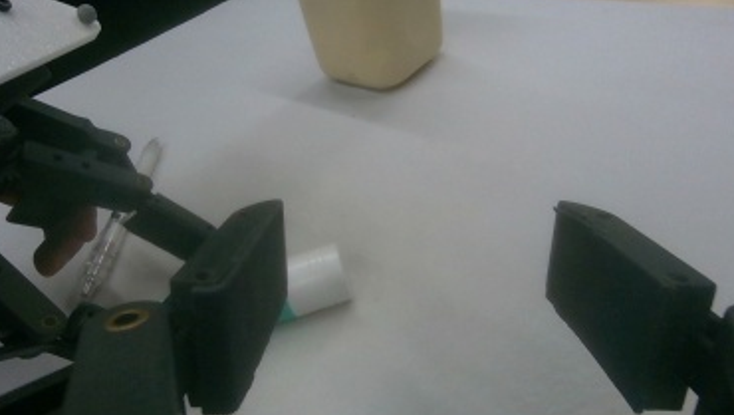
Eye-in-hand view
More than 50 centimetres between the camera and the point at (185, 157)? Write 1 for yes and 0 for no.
0
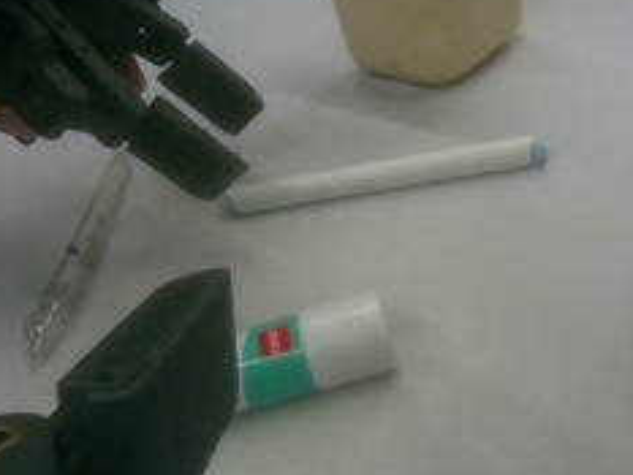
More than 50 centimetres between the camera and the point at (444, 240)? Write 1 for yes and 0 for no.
0
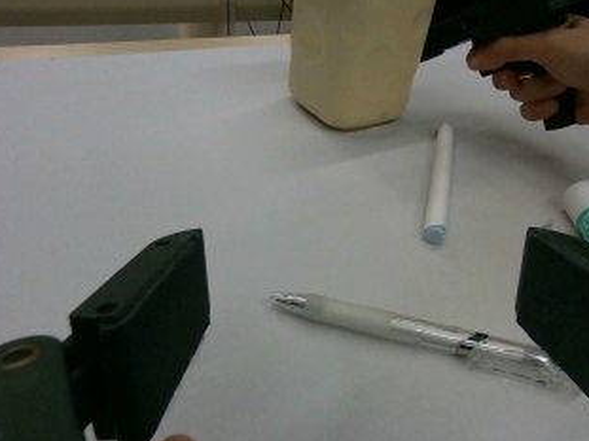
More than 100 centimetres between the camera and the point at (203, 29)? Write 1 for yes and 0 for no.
1
